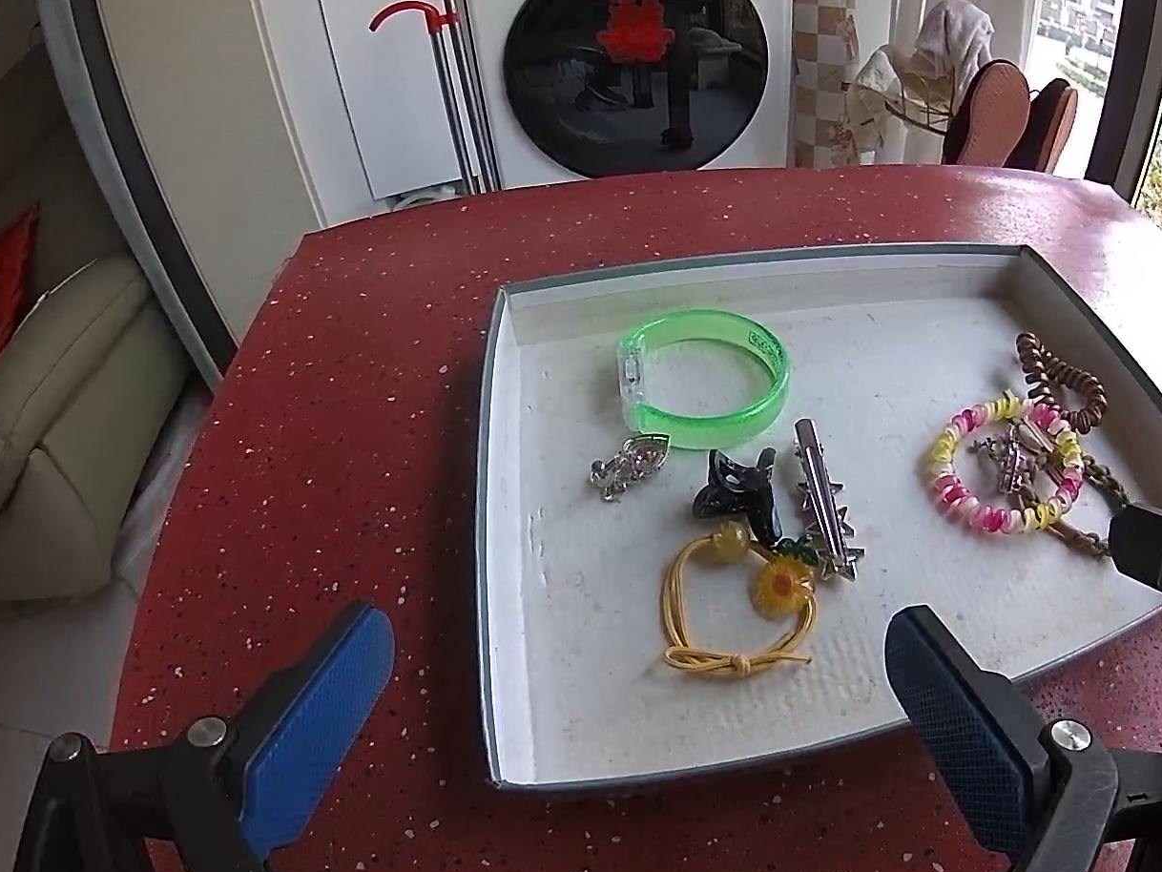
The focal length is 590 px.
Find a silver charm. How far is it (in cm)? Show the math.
Position in the image: (642, 454)
Opposite edges: (596, 488), (667, 436)
Size in pixels = √((667 − 596)² + (488 − 436)²) = 88 px
Real size ≈ 3.4 cm
Depth = focal length × real size / size in pixels = 590 × 3.4 / 88 = 22.8 cm
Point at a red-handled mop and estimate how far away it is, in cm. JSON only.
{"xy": [436, 20], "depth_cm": 65.4}
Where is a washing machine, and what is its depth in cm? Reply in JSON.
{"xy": [627, 7], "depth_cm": 83.8}
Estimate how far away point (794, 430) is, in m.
0.233
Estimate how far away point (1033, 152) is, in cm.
68.8
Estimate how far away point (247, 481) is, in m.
0.243
